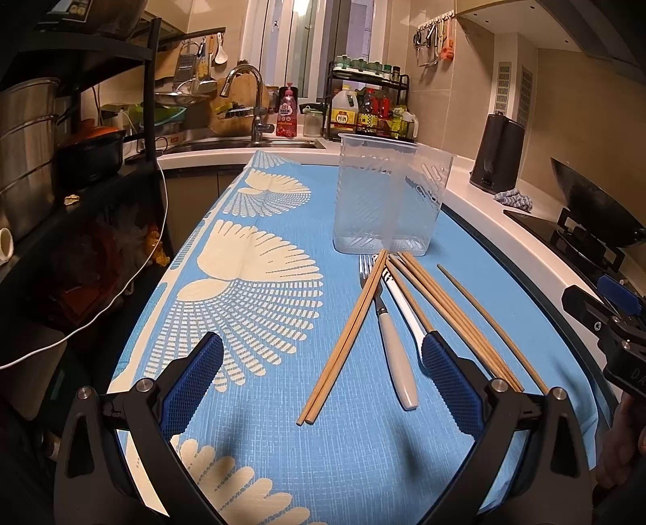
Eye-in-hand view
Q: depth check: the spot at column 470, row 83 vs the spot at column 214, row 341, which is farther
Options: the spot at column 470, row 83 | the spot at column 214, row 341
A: the spot at column 470, row 83
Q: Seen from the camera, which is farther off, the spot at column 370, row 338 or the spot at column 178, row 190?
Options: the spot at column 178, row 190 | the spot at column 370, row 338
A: the spot at column 178, row 190
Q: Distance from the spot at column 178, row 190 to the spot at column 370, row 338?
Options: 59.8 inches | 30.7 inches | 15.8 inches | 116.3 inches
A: 30.7 inches
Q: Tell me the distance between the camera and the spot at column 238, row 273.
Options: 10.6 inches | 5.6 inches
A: 10.6 inches
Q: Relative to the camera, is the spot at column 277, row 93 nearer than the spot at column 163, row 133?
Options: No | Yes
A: No
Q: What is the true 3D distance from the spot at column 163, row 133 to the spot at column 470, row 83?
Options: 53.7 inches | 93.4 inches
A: 53.7 inches
